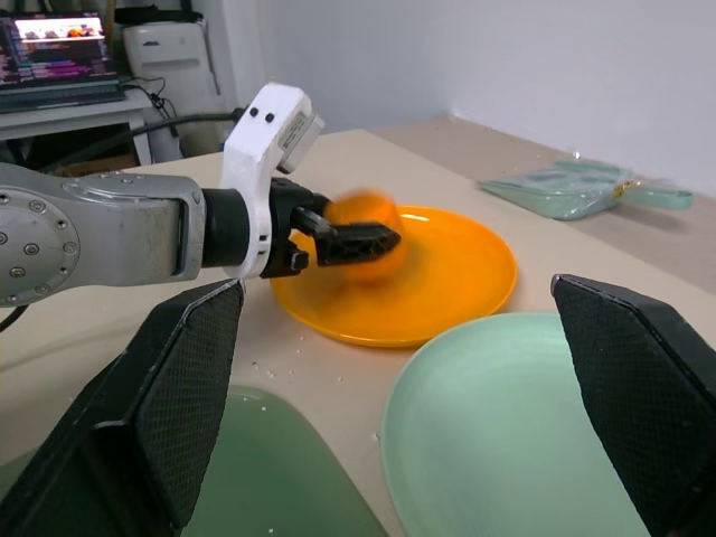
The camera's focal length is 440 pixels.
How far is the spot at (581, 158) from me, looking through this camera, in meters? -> Depth: 0.586 m.
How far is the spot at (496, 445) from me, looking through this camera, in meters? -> Depth: 0.235 m.
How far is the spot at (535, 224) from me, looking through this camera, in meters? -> Depth: 0.445 m.
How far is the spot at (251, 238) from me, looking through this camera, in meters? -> Depth: 0.263 m.
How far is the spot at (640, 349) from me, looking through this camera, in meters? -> Depth: 0.071 m.
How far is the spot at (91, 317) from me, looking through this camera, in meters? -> Depth: 0.346 m.
